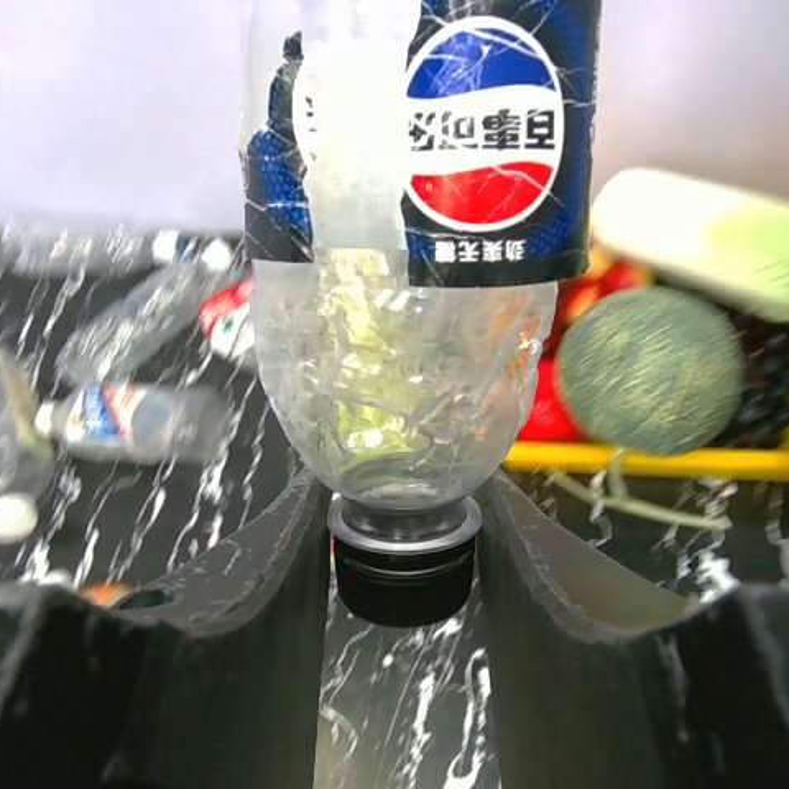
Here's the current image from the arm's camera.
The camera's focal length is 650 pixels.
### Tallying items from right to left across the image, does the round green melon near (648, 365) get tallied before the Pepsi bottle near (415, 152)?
yes

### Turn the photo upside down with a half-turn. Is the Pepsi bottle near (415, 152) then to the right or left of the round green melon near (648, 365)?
right

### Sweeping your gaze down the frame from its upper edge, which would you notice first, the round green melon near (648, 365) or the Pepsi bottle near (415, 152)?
the Pepsi bottle

